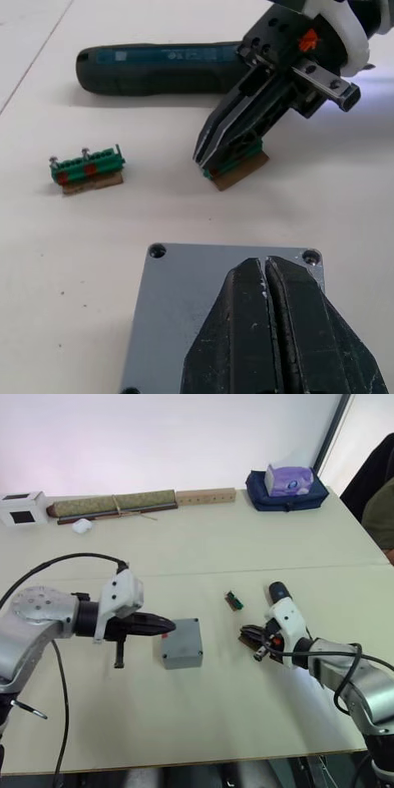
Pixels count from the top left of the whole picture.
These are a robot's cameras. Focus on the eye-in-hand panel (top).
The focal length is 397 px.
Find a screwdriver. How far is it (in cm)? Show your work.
Pixel: (159, 69)
Edges: (160, 44), (161, 93)
Size in pixels = sqrt((161 - 160)**2 + (93 - 44)**2) = 49 px
Actual size ~ 3.7 cm
Depth = focal length * actual size / size in pixels = 397 * 3.7 / 49 = 30.0 cm
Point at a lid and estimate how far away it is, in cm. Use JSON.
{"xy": [180, 311], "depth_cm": 15.4}
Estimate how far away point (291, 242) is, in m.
0.236
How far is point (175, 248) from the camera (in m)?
0.172
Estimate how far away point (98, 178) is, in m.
0.273
